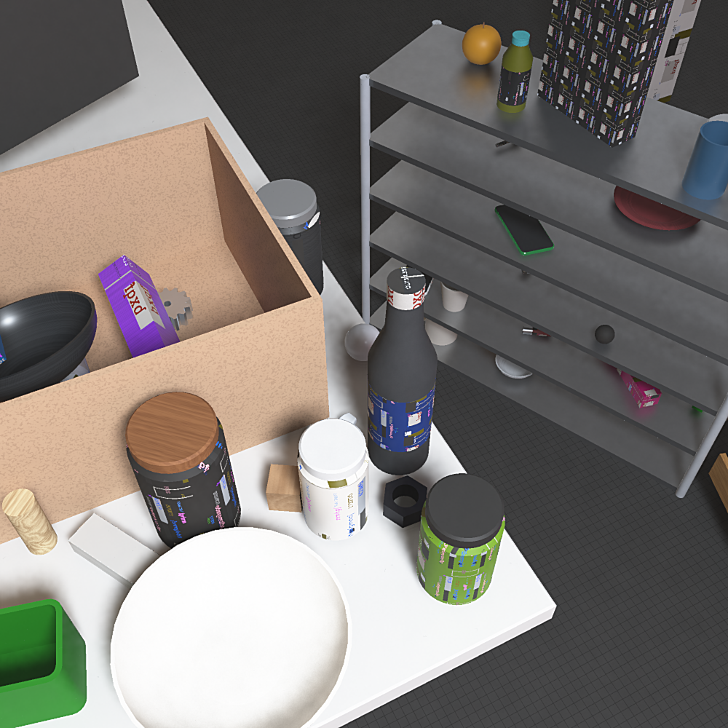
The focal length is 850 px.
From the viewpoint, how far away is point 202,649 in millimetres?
703

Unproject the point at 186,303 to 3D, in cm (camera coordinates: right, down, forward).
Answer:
(-19.5, -6.6, 93.1)

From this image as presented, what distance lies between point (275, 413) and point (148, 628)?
0.226 metres

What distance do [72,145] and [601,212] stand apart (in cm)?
95.1

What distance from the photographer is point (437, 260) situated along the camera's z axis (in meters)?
1.917

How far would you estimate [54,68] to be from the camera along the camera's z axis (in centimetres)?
100.8

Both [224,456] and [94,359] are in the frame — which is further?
[94,359]

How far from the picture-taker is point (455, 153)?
171.4cm

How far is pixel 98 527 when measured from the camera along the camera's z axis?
75.6cm

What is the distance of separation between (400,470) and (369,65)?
96.45 inches

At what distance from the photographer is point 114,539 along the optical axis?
0.748 m

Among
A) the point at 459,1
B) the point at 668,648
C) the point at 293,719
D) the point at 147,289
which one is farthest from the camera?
the point at 459,1

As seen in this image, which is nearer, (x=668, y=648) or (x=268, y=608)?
(x=268, y=608)

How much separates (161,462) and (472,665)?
115.1 centimetres

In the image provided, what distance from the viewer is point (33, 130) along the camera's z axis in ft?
3.371

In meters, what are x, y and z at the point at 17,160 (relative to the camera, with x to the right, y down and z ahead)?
(-0.461, -0.271, 1.133)

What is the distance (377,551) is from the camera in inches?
30.05
